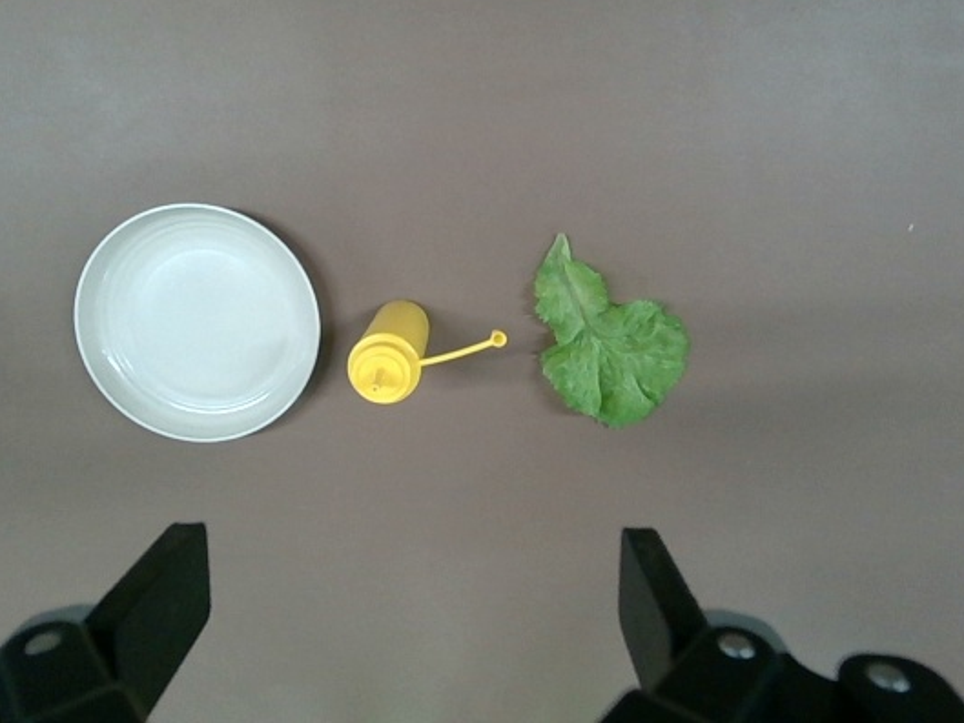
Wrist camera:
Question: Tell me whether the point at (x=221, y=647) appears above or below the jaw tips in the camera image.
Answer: below

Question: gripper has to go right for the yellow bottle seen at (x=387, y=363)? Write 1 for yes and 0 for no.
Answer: 0

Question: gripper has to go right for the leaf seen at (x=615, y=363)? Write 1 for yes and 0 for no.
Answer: 1

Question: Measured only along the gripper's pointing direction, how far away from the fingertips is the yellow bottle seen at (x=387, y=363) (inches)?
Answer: 11.2 in

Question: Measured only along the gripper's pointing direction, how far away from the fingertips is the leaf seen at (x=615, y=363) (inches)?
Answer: 16.5 in

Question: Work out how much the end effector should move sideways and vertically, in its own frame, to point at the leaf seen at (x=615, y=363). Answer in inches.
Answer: right by 5.4 in; down by 2.0 in

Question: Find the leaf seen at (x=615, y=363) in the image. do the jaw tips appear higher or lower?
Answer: lower

